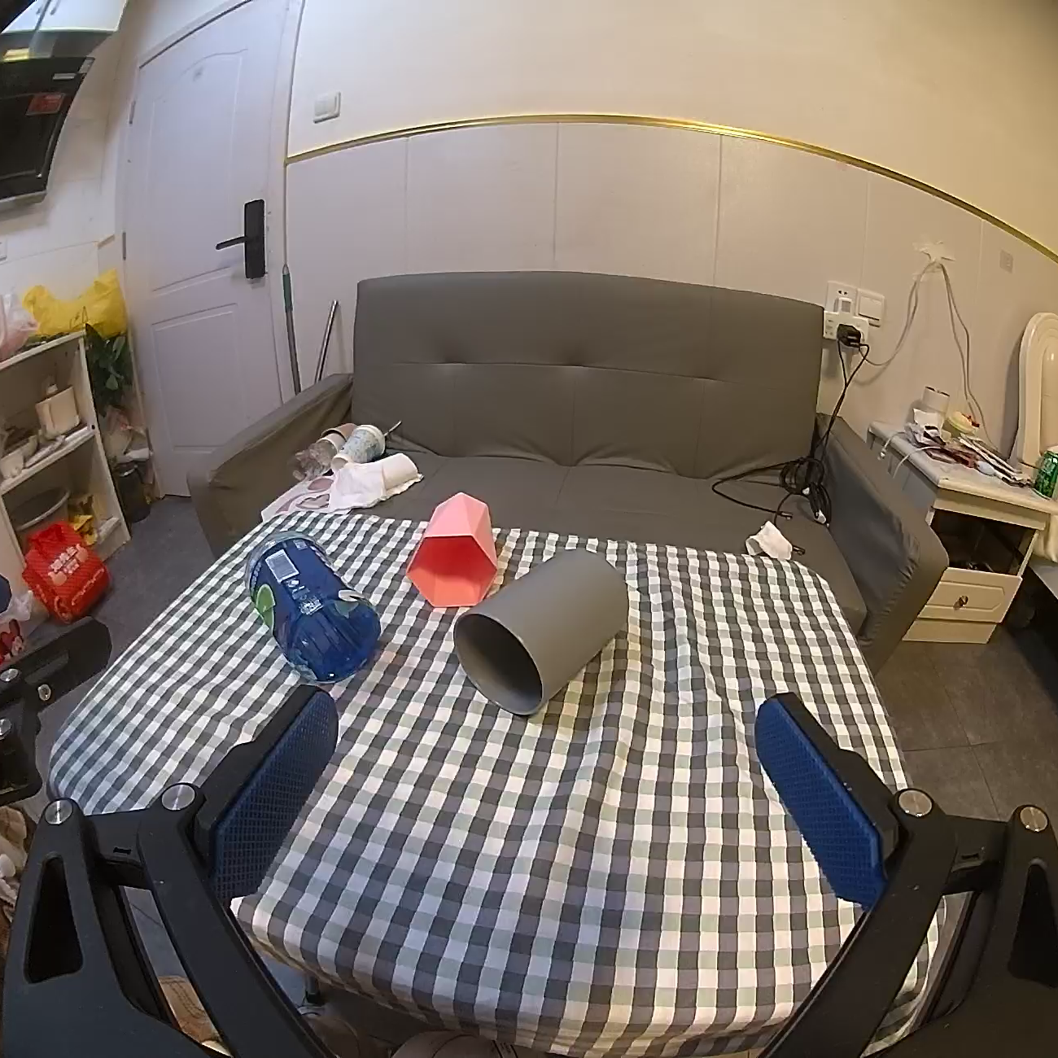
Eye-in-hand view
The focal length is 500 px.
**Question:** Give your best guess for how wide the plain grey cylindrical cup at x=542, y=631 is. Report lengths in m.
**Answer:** 0.066 meters

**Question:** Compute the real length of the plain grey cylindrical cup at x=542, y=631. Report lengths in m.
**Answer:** 0.117 meters

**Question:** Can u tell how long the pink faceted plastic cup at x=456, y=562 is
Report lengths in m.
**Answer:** 0.095 meters

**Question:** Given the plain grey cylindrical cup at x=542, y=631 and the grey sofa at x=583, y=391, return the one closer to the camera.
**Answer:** The plain grey cylindrical cup

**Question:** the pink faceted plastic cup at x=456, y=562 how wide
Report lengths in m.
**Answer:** 0.062 meters

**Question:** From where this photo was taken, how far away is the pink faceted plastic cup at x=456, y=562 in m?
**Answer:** 0.386 meters

